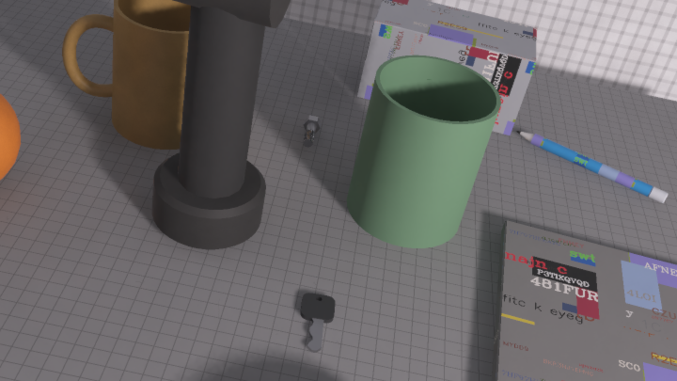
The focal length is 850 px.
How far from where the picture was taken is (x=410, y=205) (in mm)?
591

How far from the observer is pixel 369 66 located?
0.745m

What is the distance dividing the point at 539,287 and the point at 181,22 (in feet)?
1.117

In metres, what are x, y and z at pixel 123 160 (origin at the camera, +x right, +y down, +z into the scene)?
(-0.160, -0.022, 0.635)

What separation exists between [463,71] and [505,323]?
0.597 ft

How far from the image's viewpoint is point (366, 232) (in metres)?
0.619

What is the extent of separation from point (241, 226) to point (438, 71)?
7.24 inches

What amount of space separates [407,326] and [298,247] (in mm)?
96

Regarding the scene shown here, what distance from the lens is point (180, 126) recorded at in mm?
645

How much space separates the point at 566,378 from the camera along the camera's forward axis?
52.6 cm

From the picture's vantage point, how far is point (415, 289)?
58.1 cm

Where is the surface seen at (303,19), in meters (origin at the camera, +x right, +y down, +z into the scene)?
(-0.040, -0.192, 0.960)

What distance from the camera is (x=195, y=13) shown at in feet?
1.619

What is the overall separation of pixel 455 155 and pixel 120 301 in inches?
9.23

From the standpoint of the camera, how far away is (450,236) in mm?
628

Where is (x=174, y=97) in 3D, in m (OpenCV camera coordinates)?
(-0.121, -0.068, 0.627)

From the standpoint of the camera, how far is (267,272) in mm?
569
